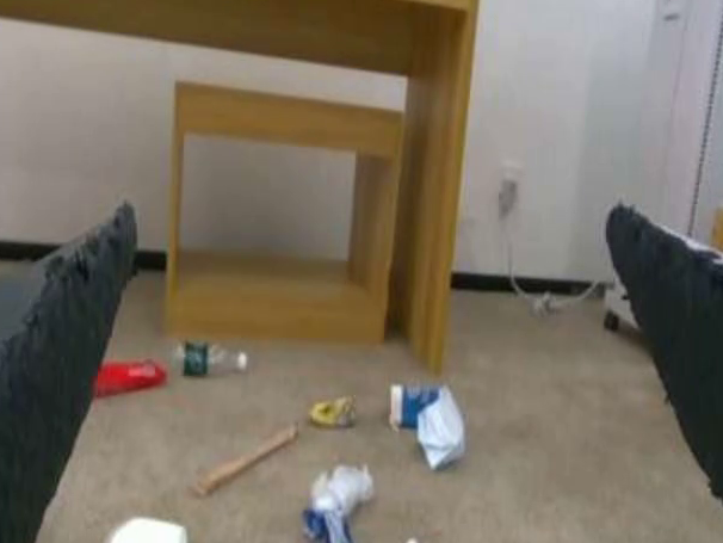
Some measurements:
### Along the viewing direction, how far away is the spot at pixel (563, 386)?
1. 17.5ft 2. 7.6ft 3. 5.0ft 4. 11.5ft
3. 5.0ft

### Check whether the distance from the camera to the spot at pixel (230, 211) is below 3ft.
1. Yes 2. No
2. No

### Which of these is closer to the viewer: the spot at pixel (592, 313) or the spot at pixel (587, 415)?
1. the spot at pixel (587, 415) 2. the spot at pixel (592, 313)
1. the spot at pixel (587, 415)

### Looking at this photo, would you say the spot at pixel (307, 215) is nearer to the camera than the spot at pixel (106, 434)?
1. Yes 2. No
2. No

